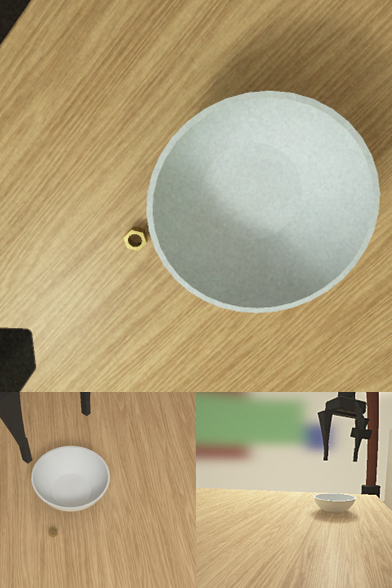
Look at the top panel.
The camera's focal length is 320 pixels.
What's the depth to point (22, 89)? (in cm) Roughly is fine. Approx. 19 cm
What's the range from the camera to the bowl at (263, 201)? (in cm) Roughly is fine. Approx. 20 cm
distance from the bowl at (263, 201) to the nut at (132, 244)? (in cm) Roughly is fine. Approx. 9 cm
How far away does the nut at (132, 244) sit from the point where this was shot? (in cm) Roughly is fine. Approx. 21 cm
how far apart point (41, 34) and point (250, 194)
(in cm) Roughly is fine. Approx. 15 cm
Please verify whether the lens is less than 41 cm from point (250, 194). (Y/N) Y
